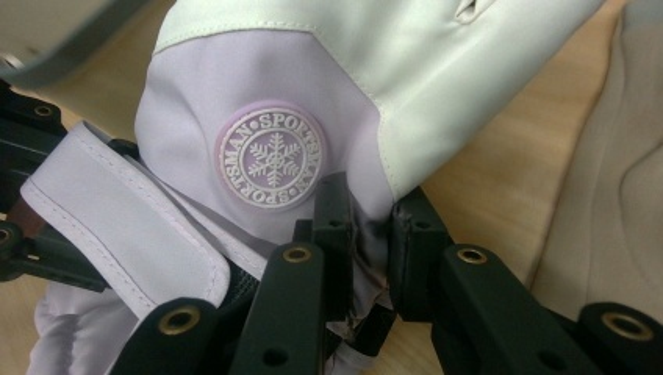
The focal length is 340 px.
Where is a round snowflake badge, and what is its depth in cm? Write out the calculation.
Pixel: (269, 157)
Endpoints: (251, 204), (290, 108)
Span in the image = sqrt((290 - 251)**2 + (204 - 108)**2) = 104 px
Physical span ~ 2.6 cm
Depth = focal length * physical span / span in the image = 340 * 2.6 / 104 = 8.5 cm
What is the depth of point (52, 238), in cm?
8.7
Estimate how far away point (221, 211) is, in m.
0.087
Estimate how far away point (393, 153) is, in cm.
8.4
